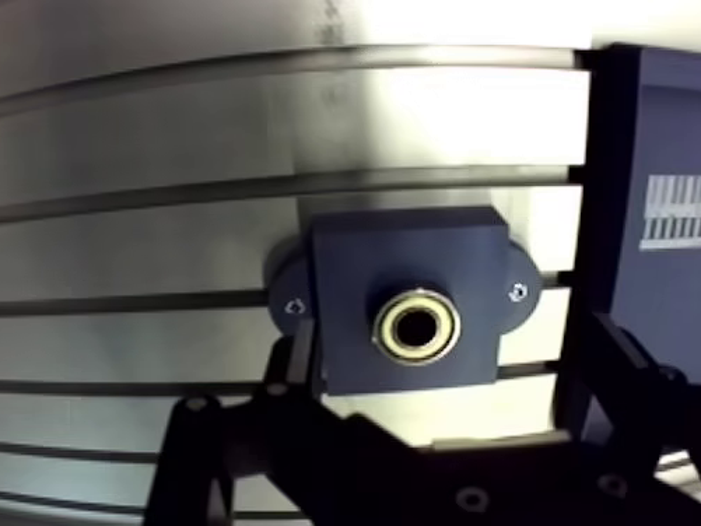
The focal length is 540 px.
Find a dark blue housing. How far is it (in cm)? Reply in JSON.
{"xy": [346, 280], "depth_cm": 20.5}
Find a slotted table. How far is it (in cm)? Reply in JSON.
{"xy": [119, 211], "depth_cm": 21.5}
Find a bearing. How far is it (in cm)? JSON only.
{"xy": [417, 323], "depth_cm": 21.1}
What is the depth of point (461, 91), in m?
0.200
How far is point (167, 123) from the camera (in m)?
0.200
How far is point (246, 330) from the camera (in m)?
0.242
